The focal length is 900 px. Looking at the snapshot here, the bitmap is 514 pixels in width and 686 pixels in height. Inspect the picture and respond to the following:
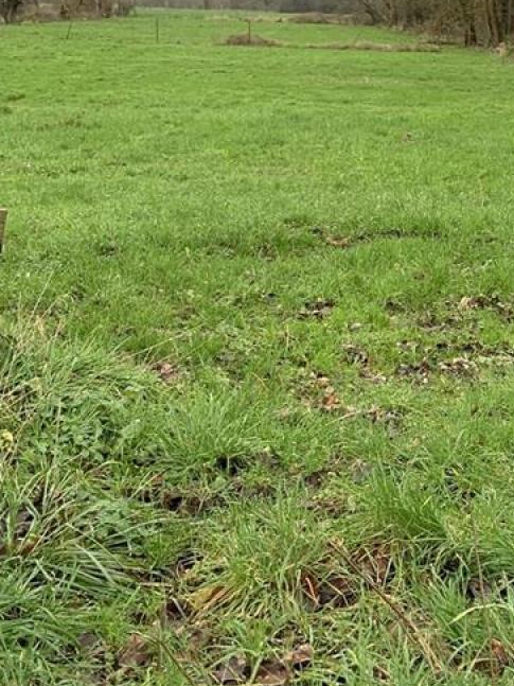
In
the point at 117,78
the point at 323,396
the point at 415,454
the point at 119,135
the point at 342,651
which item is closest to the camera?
the point at 342,651

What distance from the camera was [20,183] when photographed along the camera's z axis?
9.31 meters

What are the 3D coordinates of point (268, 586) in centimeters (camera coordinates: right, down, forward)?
(5, 76, 306)

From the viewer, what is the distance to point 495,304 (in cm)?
573

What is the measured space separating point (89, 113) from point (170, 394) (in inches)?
437

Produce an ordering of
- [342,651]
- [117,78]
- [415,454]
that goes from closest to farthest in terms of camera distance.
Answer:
[342,651] → [415,454] → [117,78]

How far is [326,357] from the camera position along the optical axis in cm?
497

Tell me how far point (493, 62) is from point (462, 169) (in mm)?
21025

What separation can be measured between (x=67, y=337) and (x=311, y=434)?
1776 millimetres

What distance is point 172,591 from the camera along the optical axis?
10.2ft

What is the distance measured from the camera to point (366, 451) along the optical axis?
3.87m

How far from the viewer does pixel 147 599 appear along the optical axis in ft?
10.0

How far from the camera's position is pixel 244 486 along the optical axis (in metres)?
3.73

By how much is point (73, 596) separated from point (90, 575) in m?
0.10

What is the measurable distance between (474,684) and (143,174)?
327 inches

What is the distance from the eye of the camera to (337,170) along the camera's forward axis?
10053mm

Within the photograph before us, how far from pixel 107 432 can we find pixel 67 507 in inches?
27.8

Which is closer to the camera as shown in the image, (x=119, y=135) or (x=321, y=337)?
(x=321, y=337)

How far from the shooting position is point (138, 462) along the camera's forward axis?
391 cm

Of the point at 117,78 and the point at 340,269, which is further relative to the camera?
the point at 117,78

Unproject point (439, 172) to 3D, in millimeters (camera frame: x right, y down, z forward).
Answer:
(2036, -1913, 9825)

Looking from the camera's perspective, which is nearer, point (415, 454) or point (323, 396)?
point (415, 454)

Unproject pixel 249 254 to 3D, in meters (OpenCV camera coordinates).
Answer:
(-0.05, -0.68, 6.89)
